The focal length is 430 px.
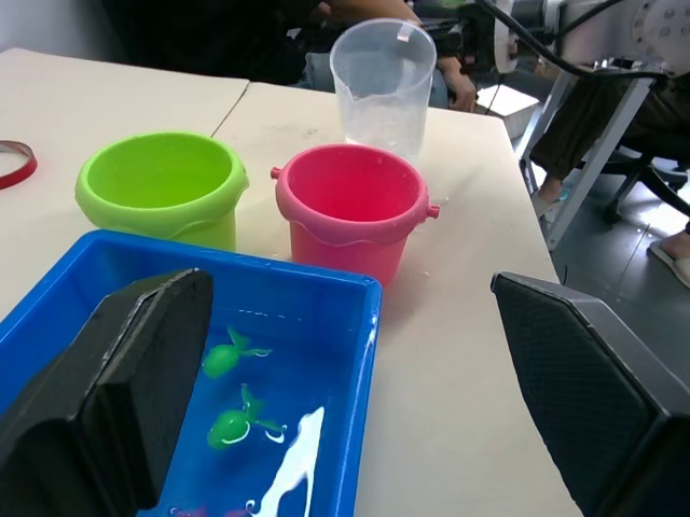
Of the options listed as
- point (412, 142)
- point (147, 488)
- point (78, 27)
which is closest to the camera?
point (147, 488)

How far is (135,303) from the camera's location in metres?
0.07

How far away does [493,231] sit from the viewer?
457 millimetres

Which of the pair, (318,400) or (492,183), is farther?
(492,183)

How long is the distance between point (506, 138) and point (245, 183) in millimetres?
470

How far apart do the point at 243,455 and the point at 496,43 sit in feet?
1.23

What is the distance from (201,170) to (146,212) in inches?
3.51

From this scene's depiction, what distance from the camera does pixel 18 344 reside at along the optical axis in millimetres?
219

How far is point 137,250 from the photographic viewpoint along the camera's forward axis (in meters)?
0.27

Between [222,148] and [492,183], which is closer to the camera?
[222,148]

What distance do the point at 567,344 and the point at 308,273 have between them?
0.19 meters

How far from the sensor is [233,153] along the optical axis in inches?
13.02

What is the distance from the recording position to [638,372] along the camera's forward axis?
0.06 metres

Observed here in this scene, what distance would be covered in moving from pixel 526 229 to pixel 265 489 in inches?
14.87

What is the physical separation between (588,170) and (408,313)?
3.505 ft

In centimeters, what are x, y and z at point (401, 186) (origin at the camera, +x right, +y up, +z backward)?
(5.5, 6.0, -35.2)

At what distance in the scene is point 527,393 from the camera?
0.09 m

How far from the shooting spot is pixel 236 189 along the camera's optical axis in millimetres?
308

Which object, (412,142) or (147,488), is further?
(412,142)

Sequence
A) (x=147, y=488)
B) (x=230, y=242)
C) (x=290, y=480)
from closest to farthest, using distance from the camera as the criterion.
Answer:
(x=147, y=488)
(x=290, y=480)
(x=230, y=242)

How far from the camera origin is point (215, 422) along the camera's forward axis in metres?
0.25

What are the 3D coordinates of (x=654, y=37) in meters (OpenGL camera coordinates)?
(0.244, 0.168, -0.310)

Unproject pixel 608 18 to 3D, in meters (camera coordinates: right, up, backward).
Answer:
(0.216, 0.189, -0.322)
